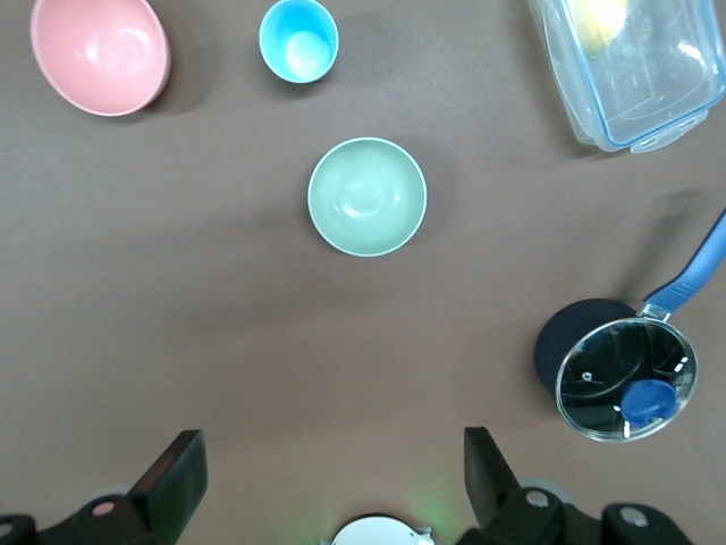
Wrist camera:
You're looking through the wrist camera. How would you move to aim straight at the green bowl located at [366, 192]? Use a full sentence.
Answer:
Lining up the fingers on the green bowl means moving them 1.6 centimeters to the right and 11.6 centimeters up.
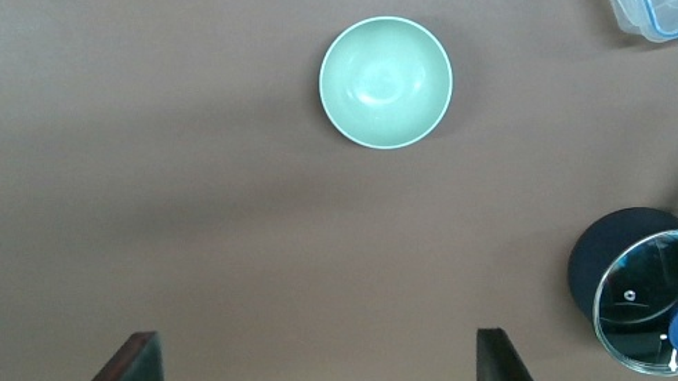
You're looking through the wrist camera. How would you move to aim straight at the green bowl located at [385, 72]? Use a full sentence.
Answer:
Lining up the fingers on the green bowl means moving them 4.7 centimeters to the right and 8.7 centimeters up.
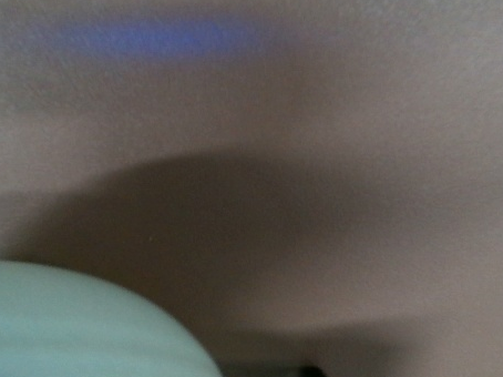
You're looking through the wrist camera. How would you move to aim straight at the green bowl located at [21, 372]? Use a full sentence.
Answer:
Lining up the fingers on the green bowl means moving them 2.7 centimeters to the left and 4.2 centimeters up.
